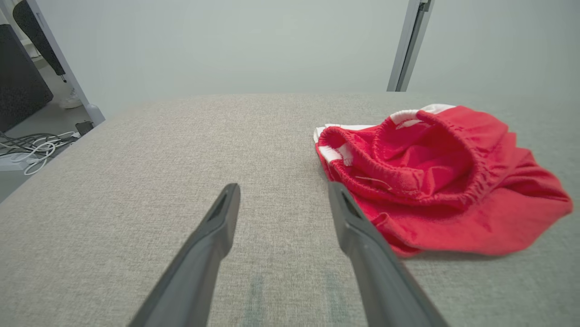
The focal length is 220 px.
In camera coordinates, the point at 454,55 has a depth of 62 cm.
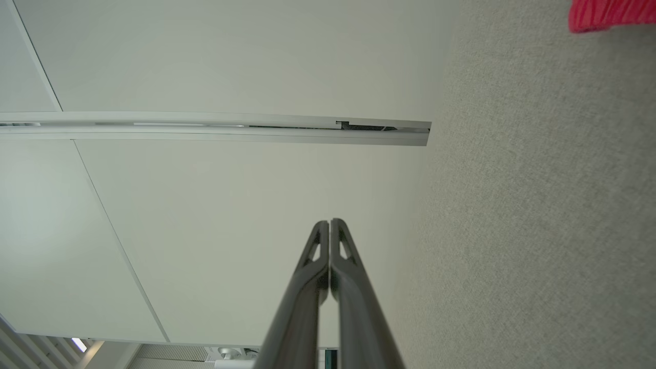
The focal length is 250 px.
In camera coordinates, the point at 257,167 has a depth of 76 cm.
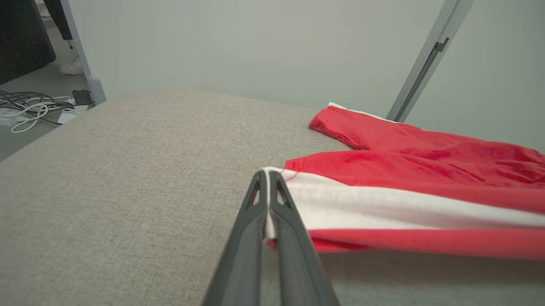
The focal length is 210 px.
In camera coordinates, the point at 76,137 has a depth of 23 cm.
